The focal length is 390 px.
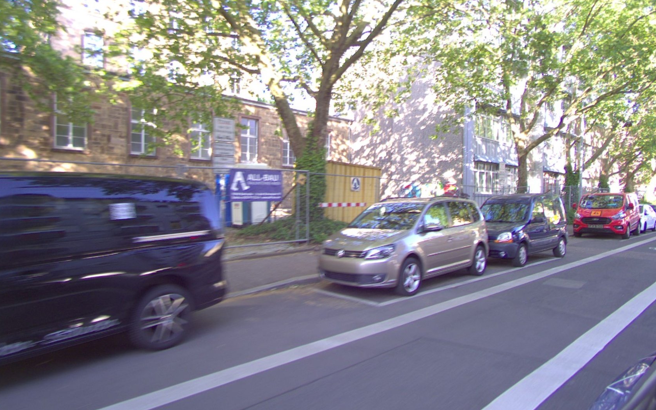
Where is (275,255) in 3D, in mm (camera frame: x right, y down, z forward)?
(-1274, 1176, 9364)

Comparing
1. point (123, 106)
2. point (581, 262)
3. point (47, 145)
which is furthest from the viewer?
point (123, 106)

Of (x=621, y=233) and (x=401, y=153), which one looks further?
(x=401, y=153)

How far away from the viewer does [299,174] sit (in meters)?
10.3

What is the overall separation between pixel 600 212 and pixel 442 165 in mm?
11254

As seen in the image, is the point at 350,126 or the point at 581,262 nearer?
the point at 581,262

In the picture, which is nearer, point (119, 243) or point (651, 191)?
point (119, 243)

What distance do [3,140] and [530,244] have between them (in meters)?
21.9

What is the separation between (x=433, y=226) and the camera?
6.86 metres

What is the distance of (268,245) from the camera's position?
1001cm

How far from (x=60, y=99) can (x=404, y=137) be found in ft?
72.6

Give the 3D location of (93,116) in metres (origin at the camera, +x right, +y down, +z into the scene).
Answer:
(-12.50, -4.55, 19.93)

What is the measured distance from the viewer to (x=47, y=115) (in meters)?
18.6

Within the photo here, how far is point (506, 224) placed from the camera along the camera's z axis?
9.78 m

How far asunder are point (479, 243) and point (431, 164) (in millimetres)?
20005

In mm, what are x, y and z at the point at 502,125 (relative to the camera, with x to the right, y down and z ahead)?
(12797, -5625, 28976)

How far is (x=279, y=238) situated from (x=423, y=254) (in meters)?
4.96

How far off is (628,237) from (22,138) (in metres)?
27.6

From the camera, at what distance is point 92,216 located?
348cm

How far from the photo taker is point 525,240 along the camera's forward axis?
9778mm

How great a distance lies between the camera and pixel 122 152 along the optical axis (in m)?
21.0

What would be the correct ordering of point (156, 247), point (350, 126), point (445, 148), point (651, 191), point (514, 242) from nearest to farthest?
point (156, 247)
point (514, 242)
point (445, 148)
point (350, 126)
point (651, 191)

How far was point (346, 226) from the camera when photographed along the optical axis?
7709 millimetres
